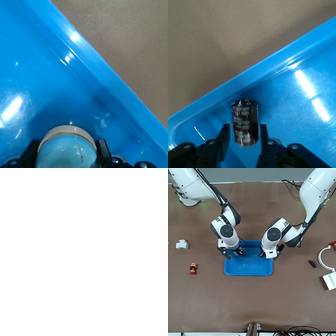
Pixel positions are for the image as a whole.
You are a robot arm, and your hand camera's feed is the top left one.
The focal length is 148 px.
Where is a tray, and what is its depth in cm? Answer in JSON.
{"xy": [12, 57], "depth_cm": 14.1}
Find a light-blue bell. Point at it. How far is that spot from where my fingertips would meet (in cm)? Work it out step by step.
Where the fingertips would meet: pixel (67, 145), depth ~ 16.4 cm
Light-blue bell: pixel (67, 157), depth ~ 11.8 cm
Ahead = object depth - fingertip depth = 11.8 - 16.4 = -4.6 cm
Right of the fingertips ~ 0.3 cm
Down from the fingertips ~ -0.7 cm
Distance = sqrt(ahead**2 + right**2 + down**2) = sqrt((-4.6)**2 + 0.3**2 + (-0.7)**2) = 4.7 cm
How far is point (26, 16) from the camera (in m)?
0.127
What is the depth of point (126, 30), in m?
0.142
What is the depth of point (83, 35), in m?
0.142
